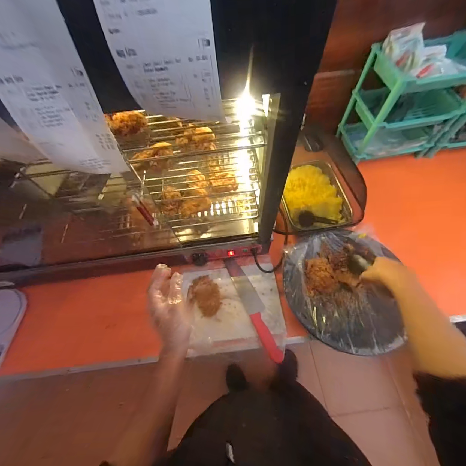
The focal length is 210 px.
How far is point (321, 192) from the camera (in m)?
0.76
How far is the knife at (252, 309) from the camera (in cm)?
63.3
